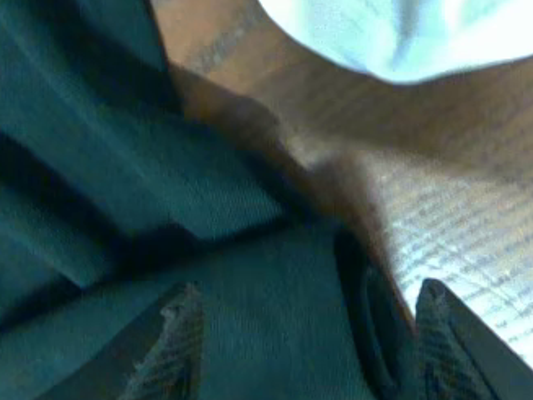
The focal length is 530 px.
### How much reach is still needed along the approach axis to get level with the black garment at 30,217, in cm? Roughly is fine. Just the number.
7

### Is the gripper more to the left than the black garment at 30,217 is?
No.

